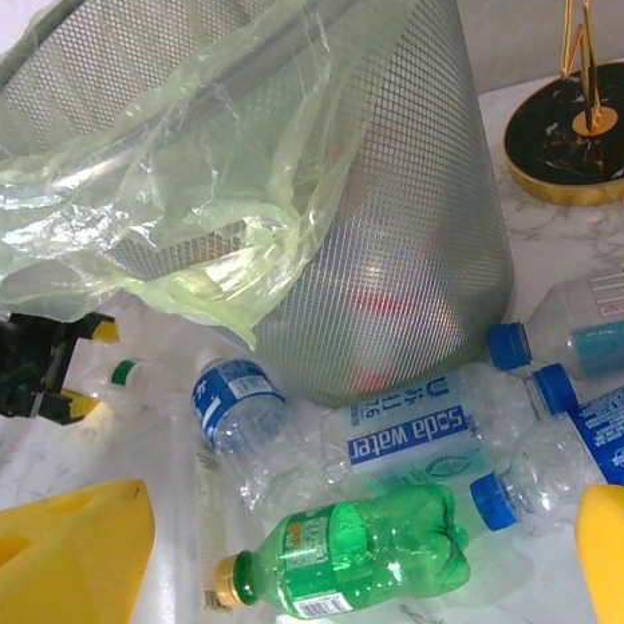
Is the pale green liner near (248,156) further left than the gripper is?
Yes.

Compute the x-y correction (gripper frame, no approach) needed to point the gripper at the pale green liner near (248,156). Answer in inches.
1.5in to the left; 1.8in up.

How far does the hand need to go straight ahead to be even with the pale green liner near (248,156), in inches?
4.2in.

